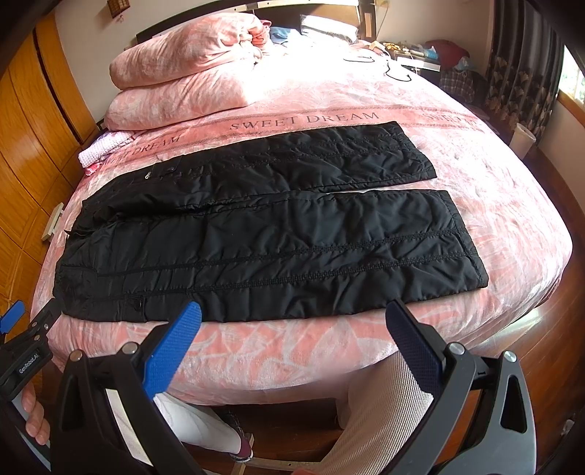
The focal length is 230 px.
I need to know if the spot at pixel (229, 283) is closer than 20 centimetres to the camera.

no

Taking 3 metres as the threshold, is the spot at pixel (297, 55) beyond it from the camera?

no

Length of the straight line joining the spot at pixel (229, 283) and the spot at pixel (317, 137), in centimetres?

35.3 centimetres

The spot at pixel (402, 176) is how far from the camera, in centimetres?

37.9 centimetres

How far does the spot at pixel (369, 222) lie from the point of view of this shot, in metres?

0.327 metres

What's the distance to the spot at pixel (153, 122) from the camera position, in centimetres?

60.8 centimetres

